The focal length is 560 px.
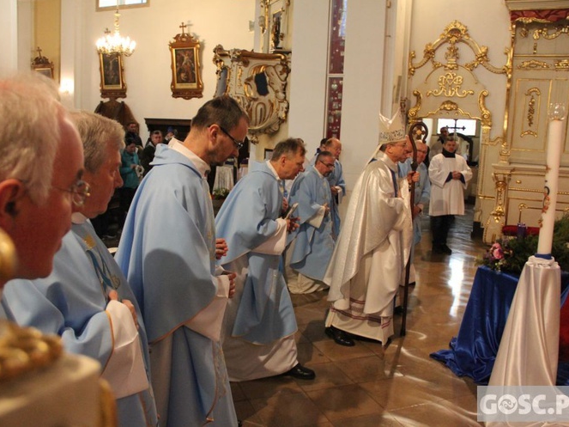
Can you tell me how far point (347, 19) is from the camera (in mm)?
7691

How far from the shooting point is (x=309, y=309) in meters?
5.70

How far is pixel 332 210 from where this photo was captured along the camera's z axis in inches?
276

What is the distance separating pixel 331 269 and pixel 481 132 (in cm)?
570

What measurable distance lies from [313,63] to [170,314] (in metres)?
6.50

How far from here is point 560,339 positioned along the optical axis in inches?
143

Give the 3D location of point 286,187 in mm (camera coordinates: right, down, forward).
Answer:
(20, -323, 6995)

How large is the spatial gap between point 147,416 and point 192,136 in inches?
47.9

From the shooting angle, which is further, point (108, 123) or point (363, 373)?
point (363, 373)

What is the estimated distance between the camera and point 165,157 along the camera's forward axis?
2.38 metres

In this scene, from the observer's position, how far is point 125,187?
9.12 m

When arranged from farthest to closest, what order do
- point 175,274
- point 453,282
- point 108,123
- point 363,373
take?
point 453,282
point 363,373
point 175,274
point 108,123

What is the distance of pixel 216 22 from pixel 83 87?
4.36 meters

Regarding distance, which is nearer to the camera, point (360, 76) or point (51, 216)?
point (51, 216)

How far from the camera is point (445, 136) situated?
32.1 ft

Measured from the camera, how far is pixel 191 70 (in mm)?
13538

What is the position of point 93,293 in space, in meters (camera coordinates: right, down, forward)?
(-0.51, 0.21, 1.48)

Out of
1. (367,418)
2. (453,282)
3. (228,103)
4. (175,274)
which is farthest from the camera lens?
(453,282)

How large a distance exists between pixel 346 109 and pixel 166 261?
6115 mm

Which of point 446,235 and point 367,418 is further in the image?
point 446,235

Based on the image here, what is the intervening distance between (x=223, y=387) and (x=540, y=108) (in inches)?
351

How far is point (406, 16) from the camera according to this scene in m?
9.79

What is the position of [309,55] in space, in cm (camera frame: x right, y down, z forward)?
(36, -228, 804)
